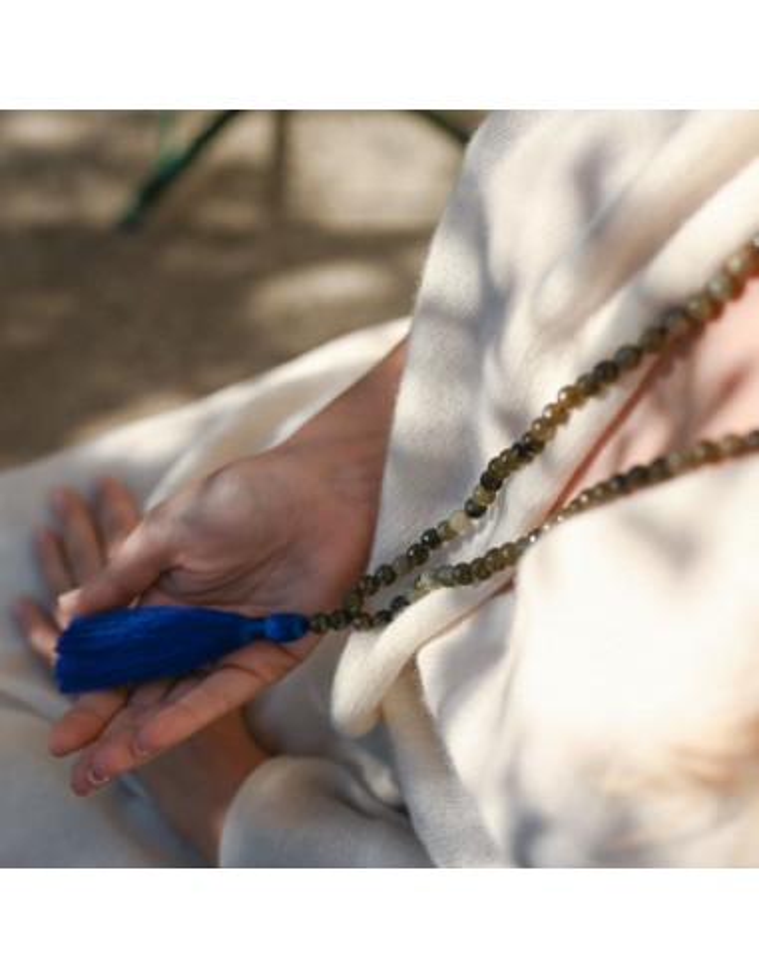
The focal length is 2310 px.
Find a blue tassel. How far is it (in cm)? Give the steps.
Position in the image: (158, 642)
Edges: (58, 658), (307, 620)
Apparent size = sqrt((307 - 58)^2 + (658 - 620)^2) = 252 px
True size ≈ 9.0 cm
Depth = focal length * true size / apparent size = 2310 * 9.0 / 252 = 82.5 cm
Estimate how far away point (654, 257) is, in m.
0.675
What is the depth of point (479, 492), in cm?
74.3
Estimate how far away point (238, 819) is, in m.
0.814
